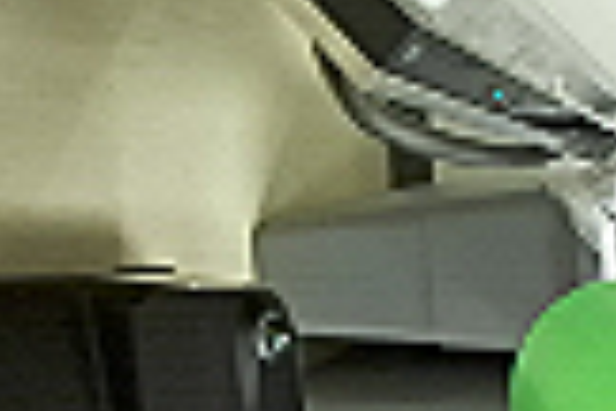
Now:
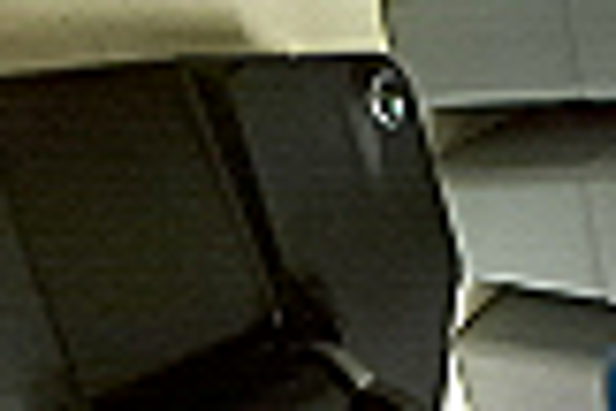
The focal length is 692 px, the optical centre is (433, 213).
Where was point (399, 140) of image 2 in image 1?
[276, 379]
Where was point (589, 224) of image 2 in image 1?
out of view
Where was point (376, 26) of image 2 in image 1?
[246, 252]
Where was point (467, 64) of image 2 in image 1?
[329, 300]
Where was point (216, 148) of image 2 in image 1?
[103, 372]
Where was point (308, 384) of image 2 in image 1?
out of view
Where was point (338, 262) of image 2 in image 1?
out of view
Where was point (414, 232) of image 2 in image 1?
out of view
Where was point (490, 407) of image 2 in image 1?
out of view
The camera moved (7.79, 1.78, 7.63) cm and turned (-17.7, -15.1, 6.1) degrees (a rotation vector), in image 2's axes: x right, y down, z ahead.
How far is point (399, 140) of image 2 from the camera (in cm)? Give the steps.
Same point in image 1: (276, 379)
Lens distortion: small
Without the rotation = (276, 379) rotated by (17.7, 15.1, -6.1) degrees = (470, 165)
Shift in x = 470 - 399 = 71 px
Pixels from centre = 470 - 433 = 37 px
Depth = (focal length · move right - pixels from centre · move ahead) / shift = (692 · 7.79 - 37 · 7.63) / 71 = (5390.68 - 282.31) / 71 = 5108.37 / 71 = 71.9 cm
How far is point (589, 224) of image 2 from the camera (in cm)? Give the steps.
Same point in image 1: out of view, so can't triangulate
Depth ≈ 97.1 cm
